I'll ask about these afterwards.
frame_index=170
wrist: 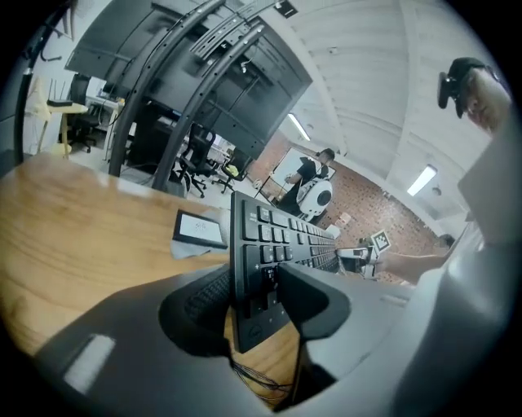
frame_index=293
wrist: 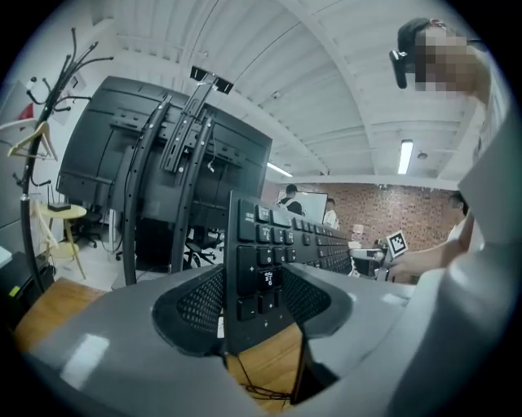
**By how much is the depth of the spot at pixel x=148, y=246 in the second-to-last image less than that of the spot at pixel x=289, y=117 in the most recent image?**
174.2 cm

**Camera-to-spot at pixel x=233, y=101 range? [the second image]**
163.5 cm

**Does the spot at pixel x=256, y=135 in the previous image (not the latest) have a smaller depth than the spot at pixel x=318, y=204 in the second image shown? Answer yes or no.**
Yes

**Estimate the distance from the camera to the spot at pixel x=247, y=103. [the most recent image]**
168.9 cm

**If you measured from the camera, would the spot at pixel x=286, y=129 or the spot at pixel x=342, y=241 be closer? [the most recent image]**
The spot at pixel x=342, y=241

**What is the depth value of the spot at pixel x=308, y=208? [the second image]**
233.5 cm

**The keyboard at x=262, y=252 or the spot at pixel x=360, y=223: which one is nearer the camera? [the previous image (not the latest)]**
The keyboard at x=262, y=252

